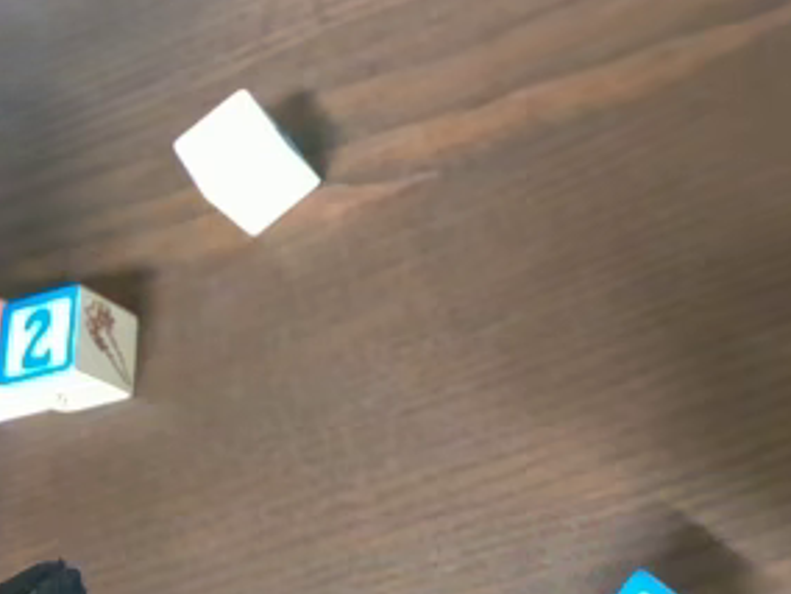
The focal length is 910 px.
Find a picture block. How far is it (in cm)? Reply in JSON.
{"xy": [65, 361], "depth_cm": 27.4}
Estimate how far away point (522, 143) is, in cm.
29.6
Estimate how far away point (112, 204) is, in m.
0.335
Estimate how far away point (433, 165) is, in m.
0.302
